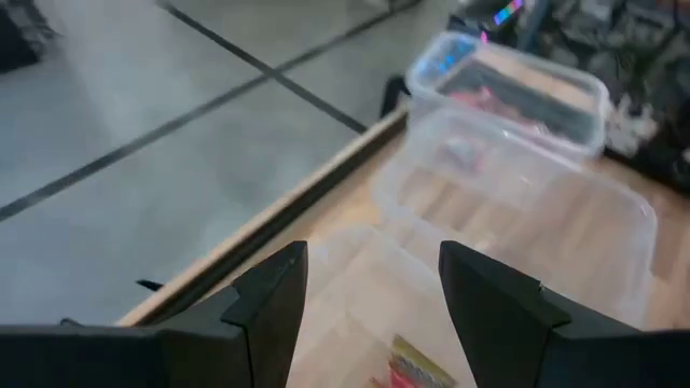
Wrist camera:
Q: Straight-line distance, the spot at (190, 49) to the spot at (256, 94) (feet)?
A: About 2.2 feet
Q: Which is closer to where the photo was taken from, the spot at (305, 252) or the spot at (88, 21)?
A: The spot at (305, 252)
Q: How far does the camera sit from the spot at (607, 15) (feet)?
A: About 8.2 feet
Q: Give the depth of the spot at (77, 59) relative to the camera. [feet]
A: About 6.9 feet
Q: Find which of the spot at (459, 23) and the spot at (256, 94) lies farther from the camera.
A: The spot at (256, 94)
